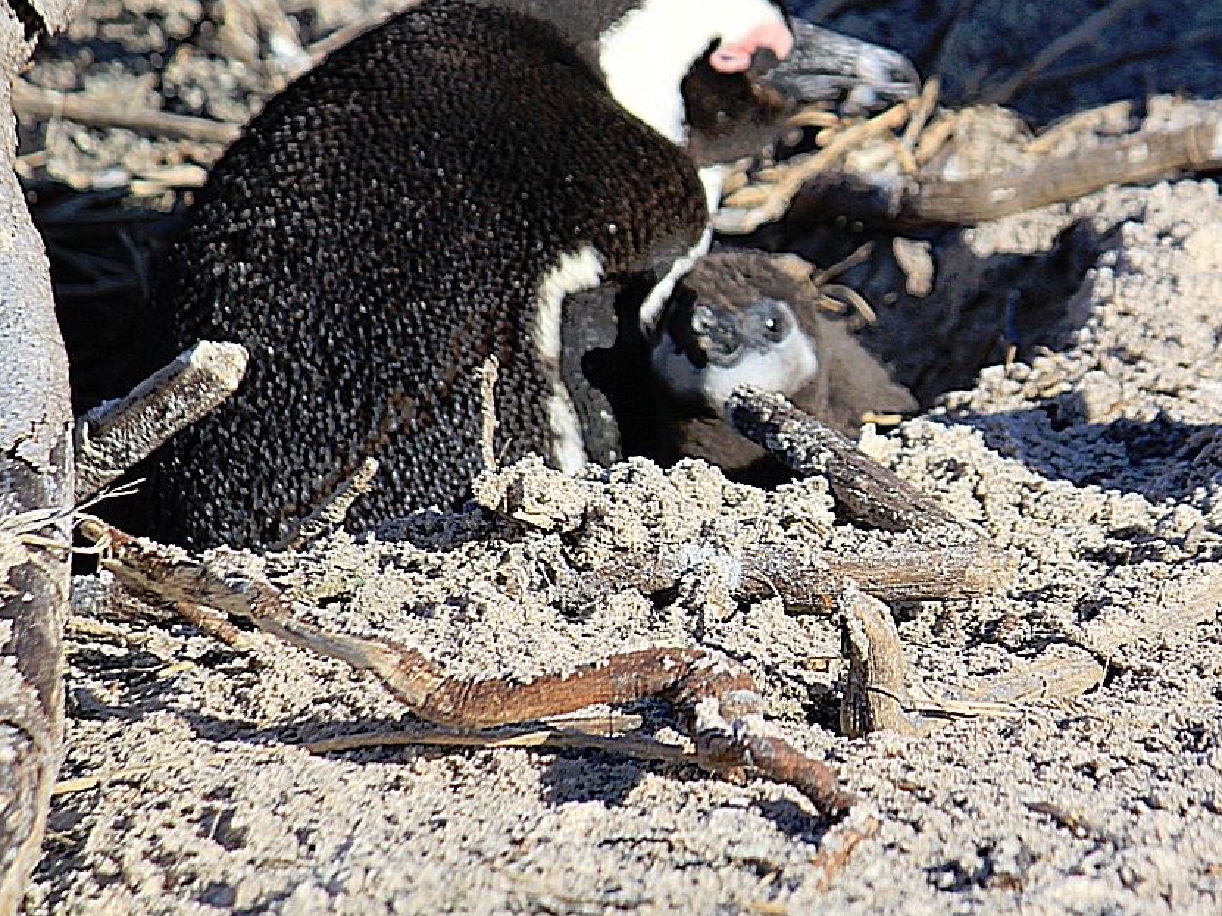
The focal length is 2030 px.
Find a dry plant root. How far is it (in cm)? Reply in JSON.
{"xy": [497, 703], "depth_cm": 81.9}
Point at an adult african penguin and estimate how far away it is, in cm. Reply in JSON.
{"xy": [458, 221], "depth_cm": 107.1}
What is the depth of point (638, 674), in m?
0.828
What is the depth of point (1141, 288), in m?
1.254
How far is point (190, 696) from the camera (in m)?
0.863
